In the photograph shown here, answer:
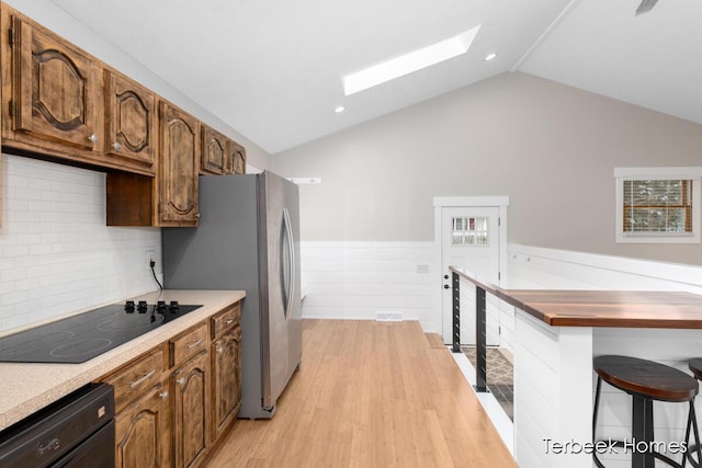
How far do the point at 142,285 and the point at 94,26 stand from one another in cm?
161

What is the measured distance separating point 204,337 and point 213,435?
0.62 meters

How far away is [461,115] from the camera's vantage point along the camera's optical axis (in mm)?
5098

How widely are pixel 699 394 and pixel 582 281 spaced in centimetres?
170

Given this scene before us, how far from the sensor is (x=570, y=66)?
4516 millimetres

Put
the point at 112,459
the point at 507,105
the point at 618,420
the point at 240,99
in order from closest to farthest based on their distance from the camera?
the point at 112,459 < the point at 618,420 < the point at 240,99 < the point at 507,105

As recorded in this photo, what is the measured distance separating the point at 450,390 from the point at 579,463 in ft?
5.43

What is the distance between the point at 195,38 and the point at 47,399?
2.14 meters

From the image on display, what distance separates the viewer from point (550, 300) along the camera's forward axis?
66.3 inches

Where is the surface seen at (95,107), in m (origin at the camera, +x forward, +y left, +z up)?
(1.57, 1.15, 0.57)

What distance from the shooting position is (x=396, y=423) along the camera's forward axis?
99.5 inches

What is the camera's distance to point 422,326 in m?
5.10

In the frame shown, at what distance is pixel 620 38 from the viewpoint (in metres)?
3.72

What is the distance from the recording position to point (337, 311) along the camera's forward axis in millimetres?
5242

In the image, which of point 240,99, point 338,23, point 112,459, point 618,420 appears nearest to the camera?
point 112,459

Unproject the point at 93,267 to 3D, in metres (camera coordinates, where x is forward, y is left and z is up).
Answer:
(2.08, 1.53, -0.20)

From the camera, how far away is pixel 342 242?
5207mm

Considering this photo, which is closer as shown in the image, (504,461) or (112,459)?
(112,459)

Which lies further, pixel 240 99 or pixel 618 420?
pixel 240 99

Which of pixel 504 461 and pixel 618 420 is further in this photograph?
pixel 504 461

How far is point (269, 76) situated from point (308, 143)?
2.22 metres

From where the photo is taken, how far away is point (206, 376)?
2041 millimetres

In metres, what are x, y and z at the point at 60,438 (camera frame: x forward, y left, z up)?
(1.03, 0.86, -0.61)
